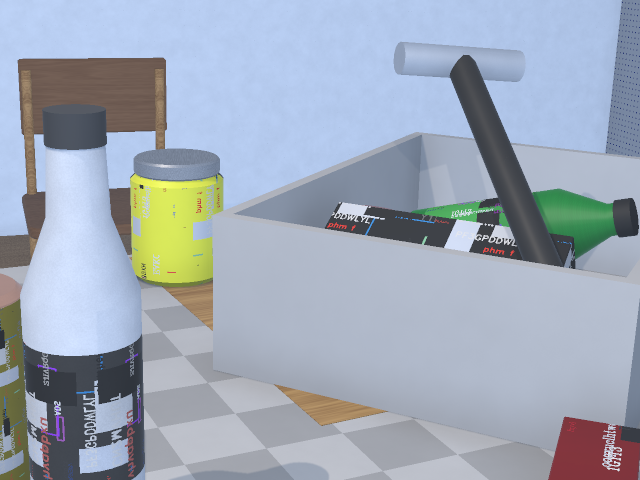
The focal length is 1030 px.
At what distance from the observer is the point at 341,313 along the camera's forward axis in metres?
0.713

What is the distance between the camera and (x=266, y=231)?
0.725m

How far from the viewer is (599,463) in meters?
0.578

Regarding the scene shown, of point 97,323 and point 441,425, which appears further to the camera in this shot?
point 441,425

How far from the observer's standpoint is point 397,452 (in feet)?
2.163

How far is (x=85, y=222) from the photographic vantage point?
500 millimetres

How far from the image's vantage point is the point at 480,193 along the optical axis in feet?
3.478

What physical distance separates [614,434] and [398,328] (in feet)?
0.517

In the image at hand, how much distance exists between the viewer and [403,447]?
0.666 metres

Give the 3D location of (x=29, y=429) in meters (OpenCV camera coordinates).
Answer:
(-0.149, 0.097, 0.530)

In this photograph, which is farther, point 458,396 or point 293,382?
point 293,382

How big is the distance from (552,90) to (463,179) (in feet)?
12.876

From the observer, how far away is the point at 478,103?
82.6cm

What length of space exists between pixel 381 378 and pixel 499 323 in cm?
9.7

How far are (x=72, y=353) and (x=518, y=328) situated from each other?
29.1 centimetres

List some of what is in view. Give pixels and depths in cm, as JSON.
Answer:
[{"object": "bottle", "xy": [81, 316], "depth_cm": 49.8}, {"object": "hammer", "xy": [487, 130], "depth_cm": 80.7}]

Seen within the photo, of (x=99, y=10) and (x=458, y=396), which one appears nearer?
(x=458, y=396)

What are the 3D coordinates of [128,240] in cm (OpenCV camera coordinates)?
(-77.9, 0.2, 420.4)
